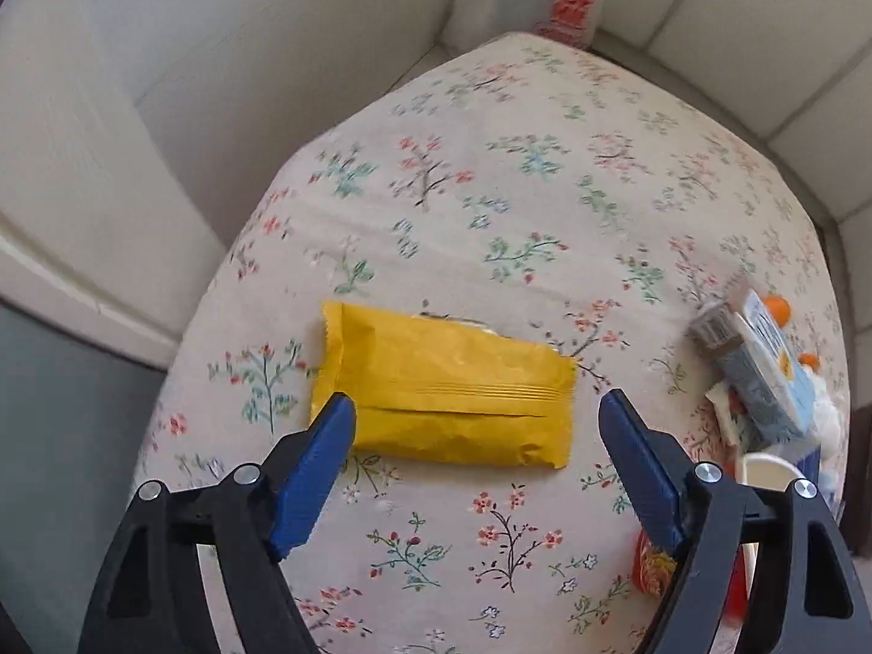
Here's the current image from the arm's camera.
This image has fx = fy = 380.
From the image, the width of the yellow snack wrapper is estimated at 6.6 cm.
